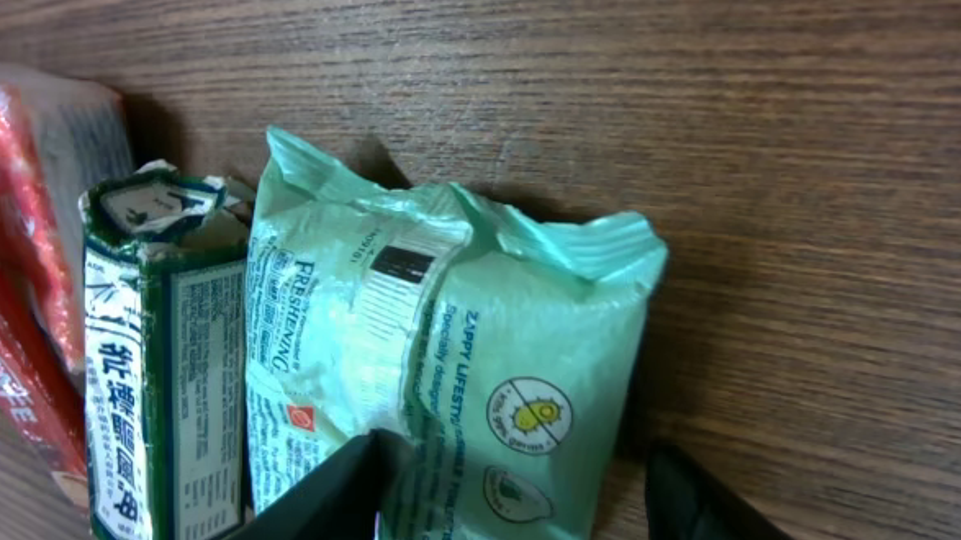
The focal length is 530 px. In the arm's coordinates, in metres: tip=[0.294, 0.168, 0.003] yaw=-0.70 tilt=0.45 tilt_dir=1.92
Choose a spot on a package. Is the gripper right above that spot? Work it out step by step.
Package: at (63, 146)
Spot straight below the gripper: (512, 461)
Error right in the image: about -0.115 m
Error up in the image: about 0.054 m
Image right, in the arm's axes = (cos(yaw), sin(yaw)) = (cos(-0.70), sin(-0.70)) = (0.765, -0.644)
Image up, in the arm's axes = (-sin(yaw), cos(yaw)) = (0.644, 0.765)
Move = error right * image right + error up * image up = -0.115 * (0.765, -0.644) + 0.054 * (0.644, 0.765) = (-0.053, 0.115) m
New position = tip + move = (0.294, 0.168) + (-0.053, 0.115) = (0.241, 0.283) m
Length of the move = sqrt((-0.053)^2 + 0.115^2) = 0.127 m
Lined up (within 0.02 m)? 0.127 >= 0.02, so no
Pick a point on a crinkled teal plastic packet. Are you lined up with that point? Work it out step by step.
Crinkled teal plastic packet: at (447, 315)
Spot straight below the gripper: (512, 461)
Error right in the image: about -0.006 m
Error up in the image: about 0.029 m
Image right, in the arm's axes = (cos(yaw), sin(yaw)) = (cos(-0.70), sin(-0.70)) = (0.765, -0.644)
Image up, in the arm's axes = (-sin(yaw), cos(yaw)) = (0.644, 0.765)
Move = error right * image right + error up * image up = -0.006 * (0.765, -0.644) + 0.029 * (0.644, 0.765) = (0.014, 0.026) m
New position = tip + move = (0.294, 0.168) + (0.014, 0.026) = (0.308, 0.194) m
Length of the move = sqrt(0.014^2 + 0.026^2) = 0.030 m
Lined up (within 0.02 m)? 0.030 >= 0.02, so no
